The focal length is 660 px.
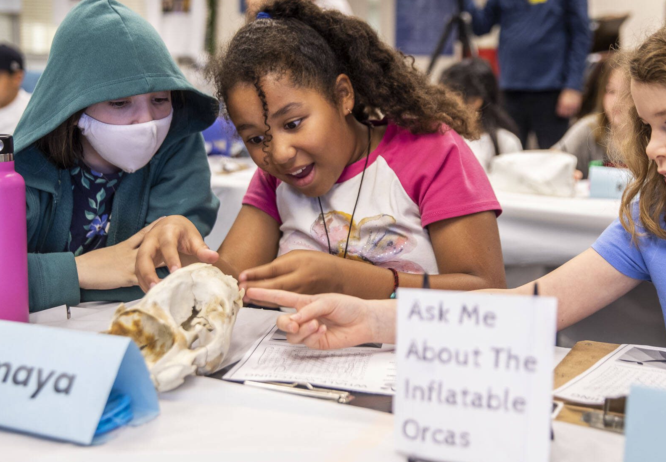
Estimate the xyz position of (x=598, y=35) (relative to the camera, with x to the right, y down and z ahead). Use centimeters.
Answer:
(204, -150, 503)

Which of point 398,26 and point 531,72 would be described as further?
point 398,26

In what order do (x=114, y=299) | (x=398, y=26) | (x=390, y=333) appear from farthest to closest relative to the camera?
(x=398, y=26) > (x=114, y=299) > (x=390, y=333)

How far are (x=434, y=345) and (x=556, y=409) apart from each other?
0.20m

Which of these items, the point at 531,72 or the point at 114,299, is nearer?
the point at 114,299

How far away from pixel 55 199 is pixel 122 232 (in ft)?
0.48

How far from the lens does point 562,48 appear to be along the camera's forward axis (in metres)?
3.47

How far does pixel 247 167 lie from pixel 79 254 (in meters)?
1.42

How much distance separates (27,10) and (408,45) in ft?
10.7

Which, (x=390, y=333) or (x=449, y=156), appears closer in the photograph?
(x=390, y=333)

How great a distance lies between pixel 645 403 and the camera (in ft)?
1.70

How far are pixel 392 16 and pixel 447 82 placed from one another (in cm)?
308

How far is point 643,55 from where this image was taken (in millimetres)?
916

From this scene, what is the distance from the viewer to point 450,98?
4.41 ft

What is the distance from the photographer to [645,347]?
2.94 feet

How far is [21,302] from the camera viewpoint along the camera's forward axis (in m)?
0.87

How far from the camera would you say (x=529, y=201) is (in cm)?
198

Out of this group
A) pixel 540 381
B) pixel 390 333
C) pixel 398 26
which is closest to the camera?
pixel 540 381

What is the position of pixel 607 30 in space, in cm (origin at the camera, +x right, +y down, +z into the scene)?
(208, -152, 497)

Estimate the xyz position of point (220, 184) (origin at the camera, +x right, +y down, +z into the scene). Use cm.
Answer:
(-36, -15, 215)

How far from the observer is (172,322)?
29.8 inches

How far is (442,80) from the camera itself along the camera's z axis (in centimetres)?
308

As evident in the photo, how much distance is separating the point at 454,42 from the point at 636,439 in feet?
18.5
